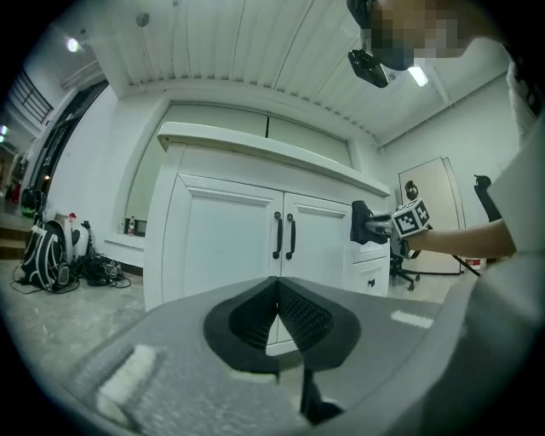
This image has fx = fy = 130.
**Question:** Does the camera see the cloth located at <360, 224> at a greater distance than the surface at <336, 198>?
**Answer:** No.

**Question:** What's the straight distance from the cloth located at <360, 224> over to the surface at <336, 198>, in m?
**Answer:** About 0.119 m.

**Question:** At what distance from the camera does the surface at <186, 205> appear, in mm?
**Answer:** About 259 mm.

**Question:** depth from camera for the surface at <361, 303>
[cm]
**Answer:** About 5.9 cm.

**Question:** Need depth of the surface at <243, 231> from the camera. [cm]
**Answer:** About 30.1 cm.

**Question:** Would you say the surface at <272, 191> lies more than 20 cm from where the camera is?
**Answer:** Yes.

